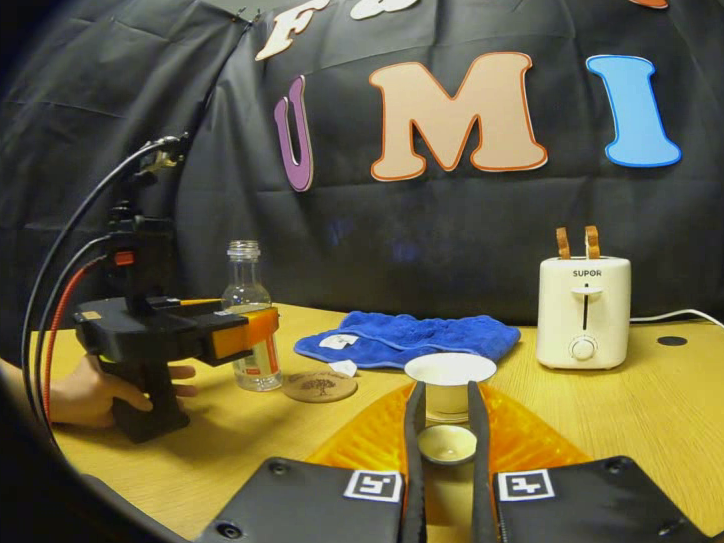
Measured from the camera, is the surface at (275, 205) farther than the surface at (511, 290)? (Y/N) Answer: Y.
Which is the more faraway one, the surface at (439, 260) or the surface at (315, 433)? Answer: The surface at (439, 260).
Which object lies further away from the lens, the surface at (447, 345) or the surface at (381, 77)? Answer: The surface at (381, 77).
